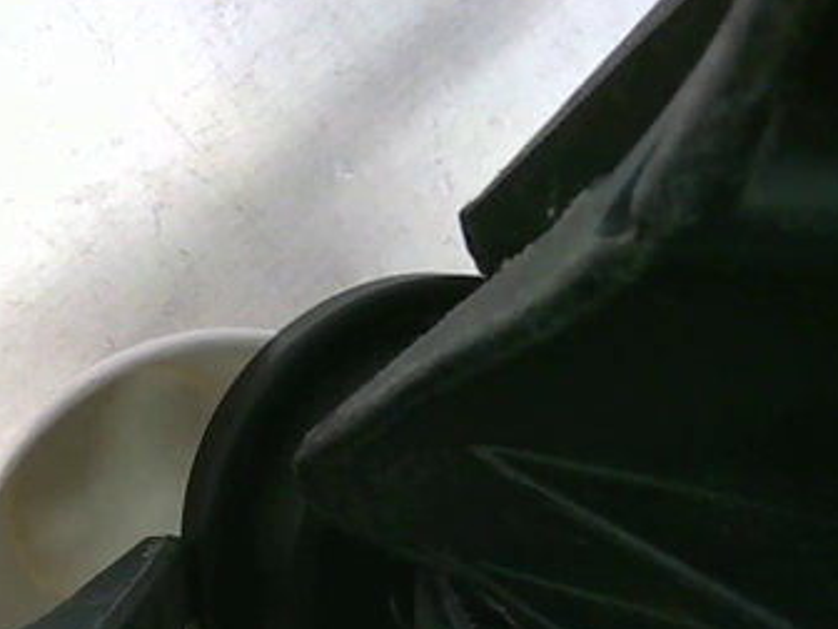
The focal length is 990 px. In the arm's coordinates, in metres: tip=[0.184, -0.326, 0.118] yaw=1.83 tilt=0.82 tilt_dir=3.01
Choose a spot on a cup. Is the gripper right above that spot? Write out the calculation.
Cup: at (88, 482)
Where the gripper would land: (296, 568)
Error right in the image ~ -0.019 m
Error up in the image ~ -0.001 m
Image right, in the arm's axes = (cos(yaw), sin(yaw)) = (cos(1.83), sin(1.83)) = (-0.256, 0.967)
Image up, in the arm's axes = (-sin(yaw), cos(yaw)) = (-0.967, -0.256)
Move = error right * image right + error up * image up = -0.019 * (-0.256, 0.967) + (-0.001) * (-0.967, -0.256) = (0.006, -0.018) m
Goal = tip + move = (0.184, -0.326) + (0.006, -0.018) = (0.190, -0.344) m
Length of the move = sqrt(0.006**2 + (-0.018)**2) = 0.019 m
Lined up (within 0.02 m)? 0.019 < 0.02, so yes
